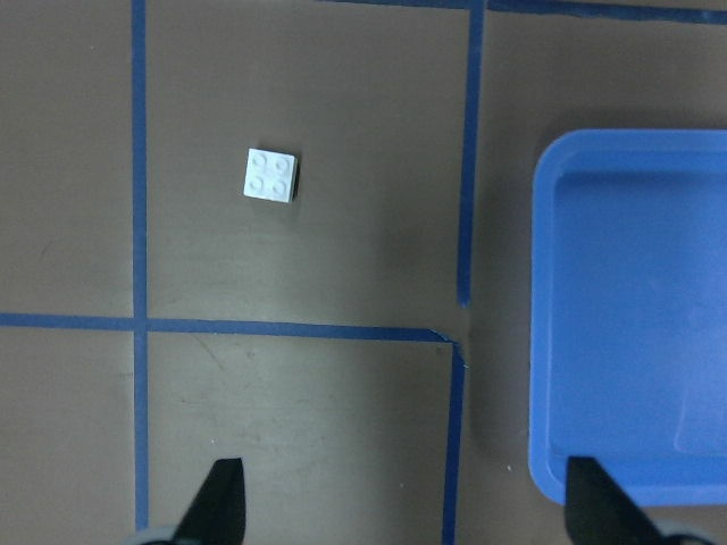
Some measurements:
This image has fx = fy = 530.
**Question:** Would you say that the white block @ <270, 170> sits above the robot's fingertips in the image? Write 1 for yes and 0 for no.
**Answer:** 1

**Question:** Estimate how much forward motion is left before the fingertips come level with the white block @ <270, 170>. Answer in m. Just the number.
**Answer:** 0.222

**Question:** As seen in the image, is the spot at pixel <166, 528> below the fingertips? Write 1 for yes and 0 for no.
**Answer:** 1

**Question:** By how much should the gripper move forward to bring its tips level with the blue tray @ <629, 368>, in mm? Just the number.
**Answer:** 243

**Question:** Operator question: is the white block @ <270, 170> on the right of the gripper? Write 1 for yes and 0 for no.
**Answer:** 0

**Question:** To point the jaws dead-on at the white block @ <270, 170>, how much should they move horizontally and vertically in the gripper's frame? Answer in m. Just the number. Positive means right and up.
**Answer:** -0.081, 0.106

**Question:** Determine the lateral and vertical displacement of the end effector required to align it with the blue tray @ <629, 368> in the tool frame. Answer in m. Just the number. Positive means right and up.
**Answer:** 0.188, -0.042

